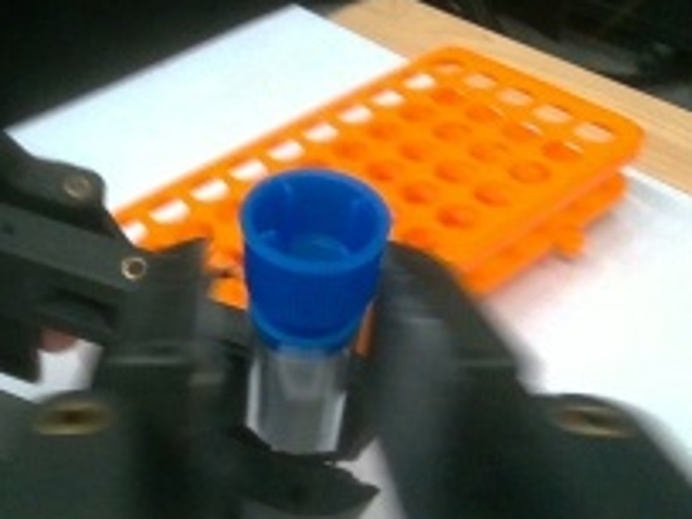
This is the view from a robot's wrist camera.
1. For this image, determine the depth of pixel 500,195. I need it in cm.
33.7 centimetres
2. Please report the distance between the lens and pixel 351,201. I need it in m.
0.072 metres
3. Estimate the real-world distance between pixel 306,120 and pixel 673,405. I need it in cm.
20.4 centimetres
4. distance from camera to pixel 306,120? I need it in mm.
377 millimetres
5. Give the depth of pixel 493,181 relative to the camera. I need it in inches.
13.3 inches
